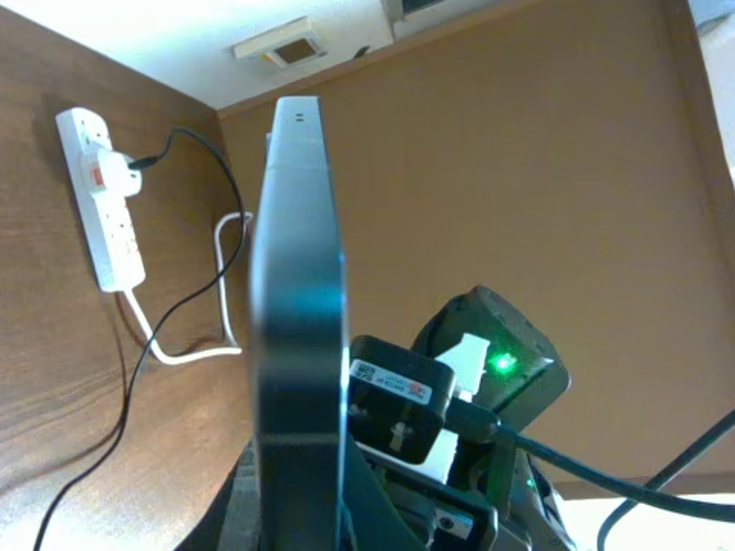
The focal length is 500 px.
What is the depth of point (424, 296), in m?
0.90
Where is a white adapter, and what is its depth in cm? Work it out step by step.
Pixel: (106, 181)
Edge pixels: (88, 110), (134, 285)
Size in pixels = √((134 − 88)² + (285 − 110)²) = 181 px
Physical size ≈ 20.5 cm
Depth = focal length × physical size ÷ size in pixels = 500 × 20.5 ÷ 181 = 56.6 cm
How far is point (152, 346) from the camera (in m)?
0.61
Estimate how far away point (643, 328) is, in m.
0.80
